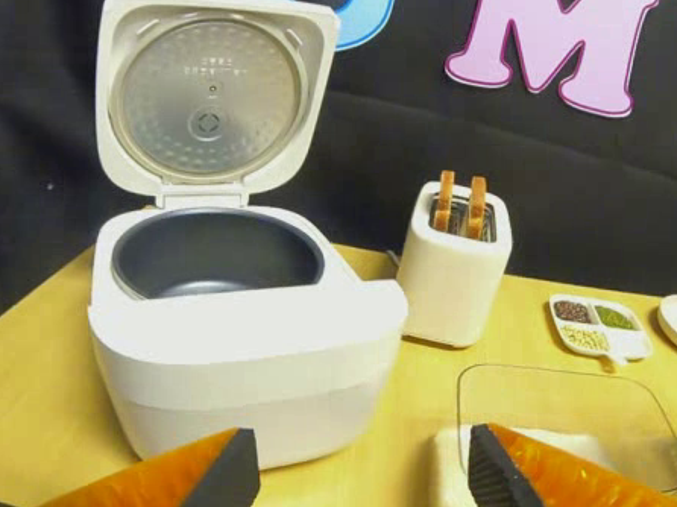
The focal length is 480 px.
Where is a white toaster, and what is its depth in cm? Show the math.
Location: (454, 275)
Edges: (403, 254), (501, 277)
Size in pixels = √((501 − 403)² + (277 − 254)²) = 101 px
Physical size ≈ 12.0 cm
Depth = focal length × physical size / size in pixels = 480 × 12.0 / 101 = 57.0 cm
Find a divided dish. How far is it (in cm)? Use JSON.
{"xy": [597, 325], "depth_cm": 66.0}
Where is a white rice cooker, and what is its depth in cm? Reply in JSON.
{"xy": [234, 336], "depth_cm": 28.3}
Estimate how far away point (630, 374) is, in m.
0.572
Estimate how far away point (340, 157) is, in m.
0.832
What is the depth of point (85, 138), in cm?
81.2
